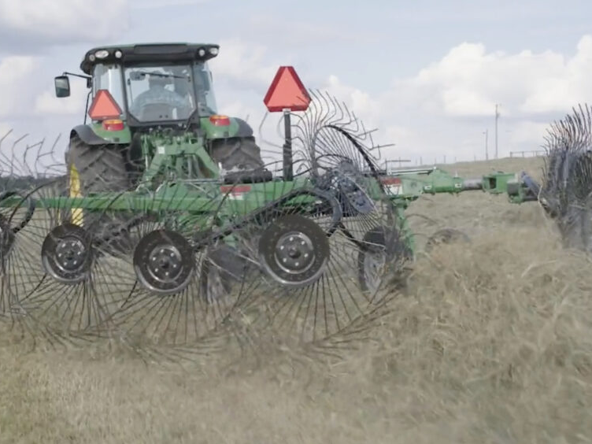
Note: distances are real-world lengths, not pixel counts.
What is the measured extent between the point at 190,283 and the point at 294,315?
1.88ft

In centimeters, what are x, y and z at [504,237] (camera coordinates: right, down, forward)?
(102, 7, 467)

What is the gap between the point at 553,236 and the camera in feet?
16.1

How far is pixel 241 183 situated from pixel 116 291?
91cm

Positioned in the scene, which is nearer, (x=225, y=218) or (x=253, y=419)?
(x=253, y=419)

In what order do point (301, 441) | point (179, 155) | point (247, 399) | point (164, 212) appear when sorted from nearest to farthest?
point (301, 441), point (247, 399), point (164, 212), point (179, 155)

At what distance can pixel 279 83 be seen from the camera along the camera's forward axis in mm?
5434

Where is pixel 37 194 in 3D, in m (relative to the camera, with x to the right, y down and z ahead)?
(-1.59, -0.17, 5.88)

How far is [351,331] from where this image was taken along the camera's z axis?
4547 millimetres

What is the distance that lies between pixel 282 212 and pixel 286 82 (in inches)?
38.9

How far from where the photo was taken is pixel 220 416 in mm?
4020

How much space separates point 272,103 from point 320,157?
49 cm

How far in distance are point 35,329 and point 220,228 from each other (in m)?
1.51

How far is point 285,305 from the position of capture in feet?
15.7

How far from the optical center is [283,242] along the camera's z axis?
4.60 m

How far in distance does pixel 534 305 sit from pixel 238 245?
1588 millimetres

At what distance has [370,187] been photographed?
5.03 meters

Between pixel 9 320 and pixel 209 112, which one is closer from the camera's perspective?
pixel 9 320

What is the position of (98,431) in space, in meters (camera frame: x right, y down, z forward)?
(-0.80, 0.85, 3.90)

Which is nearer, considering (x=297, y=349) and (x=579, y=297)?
(x=579, y=297)

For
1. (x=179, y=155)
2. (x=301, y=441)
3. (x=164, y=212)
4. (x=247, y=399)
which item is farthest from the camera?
(x=179, y=155)

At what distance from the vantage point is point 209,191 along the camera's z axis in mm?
5450

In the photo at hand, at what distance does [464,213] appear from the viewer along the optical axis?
11865 mm
